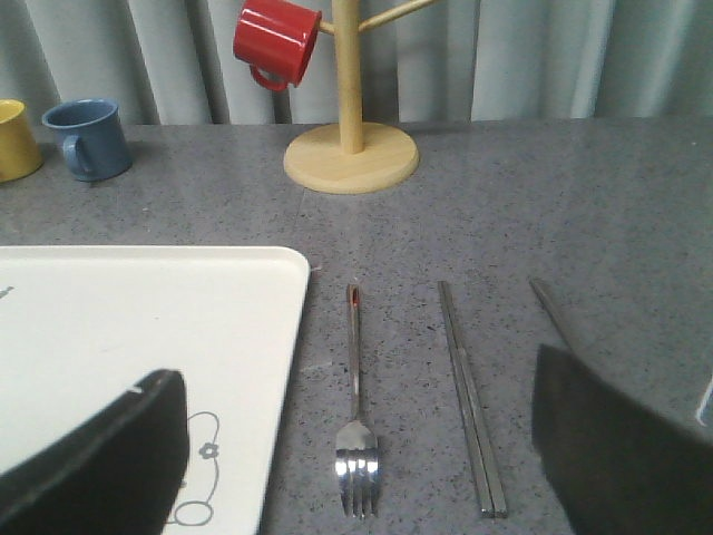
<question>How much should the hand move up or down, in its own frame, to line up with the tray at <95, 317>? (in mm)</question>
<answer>down by 122</answer>
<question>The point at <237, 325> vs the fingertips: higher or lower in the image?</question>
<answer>Higher</answer>
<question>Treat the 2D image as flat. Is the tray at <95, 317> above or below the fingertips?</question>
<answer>Above</answer>
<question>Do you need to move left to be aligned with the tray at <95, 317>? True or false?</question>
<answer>True</answer>
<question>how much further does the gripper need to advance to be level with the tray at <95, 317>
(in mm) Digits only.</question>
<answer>280</answer>
